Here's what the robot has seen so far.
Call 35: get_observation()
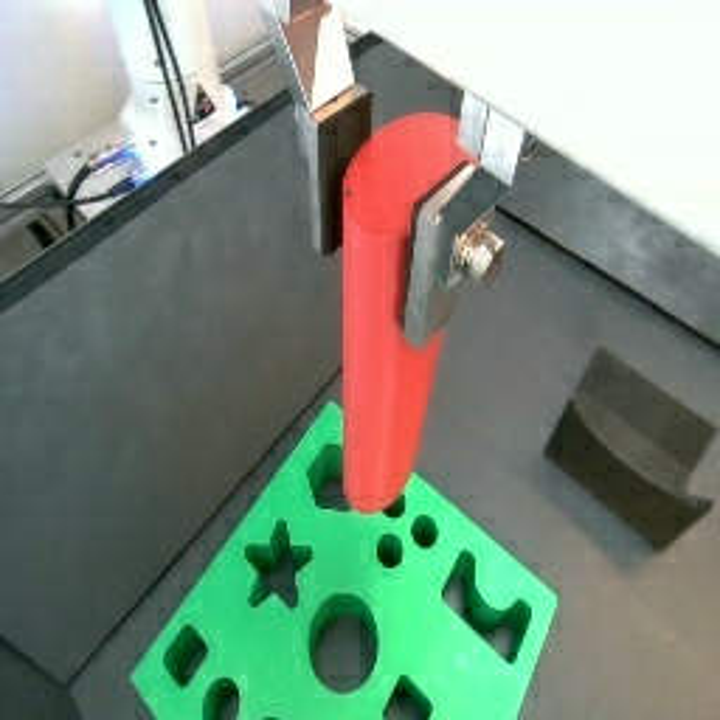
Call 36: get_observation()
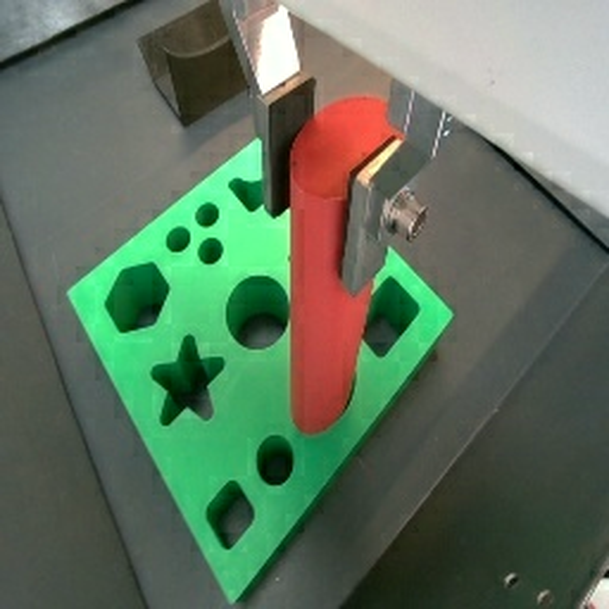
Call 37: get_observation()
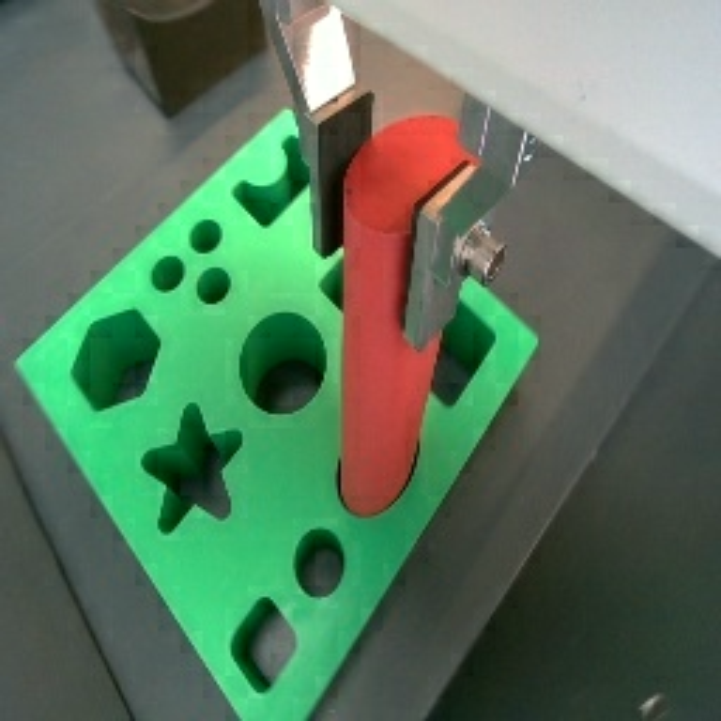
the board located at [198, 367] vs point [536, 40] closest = point [536, 40]
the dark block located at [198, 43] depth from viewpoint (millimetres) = 388
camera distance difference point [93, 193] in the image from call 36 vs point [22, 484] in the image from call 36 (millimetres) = 158
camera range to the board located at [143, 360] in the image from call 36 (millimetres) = 288
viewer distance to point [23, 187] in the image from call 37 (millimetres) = 375
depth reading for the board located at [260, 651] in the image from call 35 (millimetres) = 323
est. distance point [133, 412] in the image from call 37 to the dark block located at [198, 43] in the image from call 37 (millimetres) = 270
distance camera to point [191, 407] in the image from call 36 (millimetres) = 323
